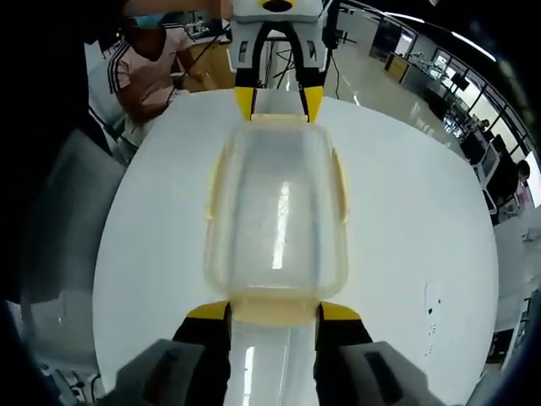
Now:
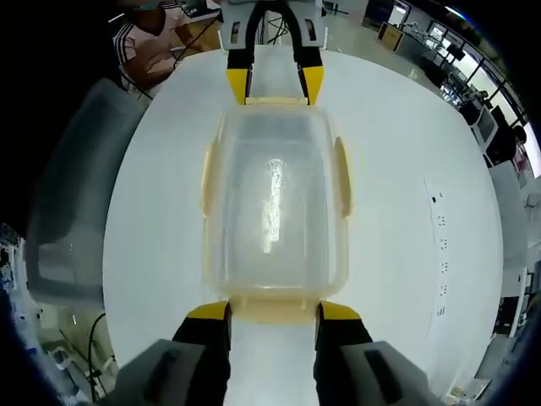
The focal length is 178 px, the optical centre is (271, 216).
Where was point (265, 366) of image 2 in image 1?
out of view
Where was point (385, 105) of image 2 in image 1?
[401, 189]
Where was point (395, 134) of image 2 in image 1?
[405, 237]
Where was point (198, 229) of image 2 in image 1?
hidden
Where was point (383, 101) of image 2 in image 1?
[399, 184]
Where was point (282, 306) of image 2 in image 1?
moved
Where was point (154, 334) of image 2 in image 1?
hidden
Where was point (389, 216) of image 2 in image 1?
hidden
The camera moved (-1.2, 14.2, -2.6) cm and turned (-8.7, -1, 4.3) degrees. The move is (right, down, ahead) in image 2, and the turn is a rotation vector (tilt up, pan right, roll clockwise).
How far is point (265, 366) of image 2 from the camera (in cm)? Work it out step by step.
Same point in image 1: out of view, so can't triangulate
Depth ≈ 16.8 cm
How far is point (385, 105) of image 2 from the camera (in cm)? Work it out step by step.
Same point in image 1: (401, 189)
Lens distortion: too large to triangulate
Depth ≈ 28.1 cm
